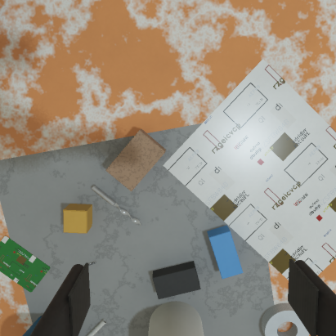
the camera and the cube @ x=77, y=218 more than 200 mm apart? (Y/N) Y
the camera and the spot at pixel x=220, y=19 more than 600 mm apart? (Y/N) N
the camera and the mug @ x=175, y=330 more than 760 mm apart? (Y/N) N
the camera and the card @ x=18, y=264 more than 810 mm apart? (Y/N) N
